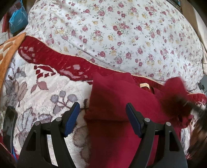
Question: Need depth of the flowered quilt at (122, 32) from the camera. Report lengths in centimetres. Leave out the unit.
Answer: 27.5

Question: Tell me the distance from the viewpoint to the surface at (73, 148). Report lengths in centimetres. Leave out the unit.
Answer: 11.7

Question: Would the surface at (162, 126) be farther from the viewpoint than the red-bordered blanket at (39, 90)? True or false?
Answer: False

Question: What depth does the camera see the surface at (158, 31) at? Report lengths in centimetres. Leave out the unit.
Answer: 25.2

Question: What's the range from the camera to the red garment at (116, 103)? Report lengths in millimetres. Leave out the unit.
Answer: 169

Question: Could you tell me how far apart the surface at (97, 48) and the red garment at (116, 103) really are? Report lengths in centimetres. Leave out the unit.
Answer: 24.1

